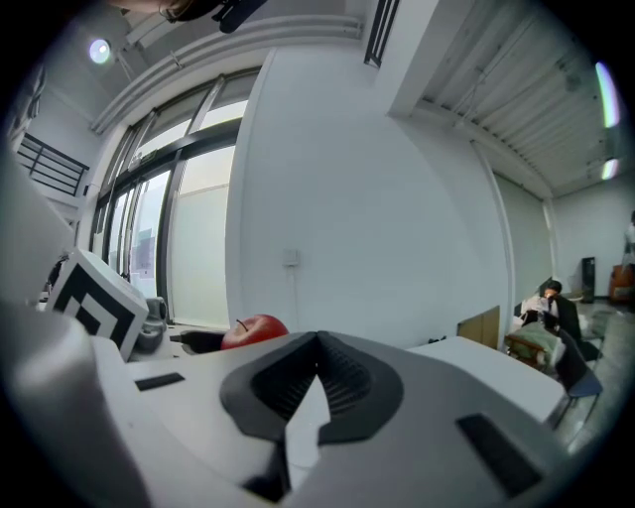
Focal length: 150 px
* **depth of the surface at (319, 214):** 783 millimetres
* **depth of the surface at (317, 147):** 816 millimetres
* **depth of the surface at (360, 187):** 807 millimetres
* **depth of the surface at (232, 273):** 721 millimetres
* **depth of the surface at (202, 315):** 1008 millimetres
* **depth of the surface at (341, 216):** 788 millimetres
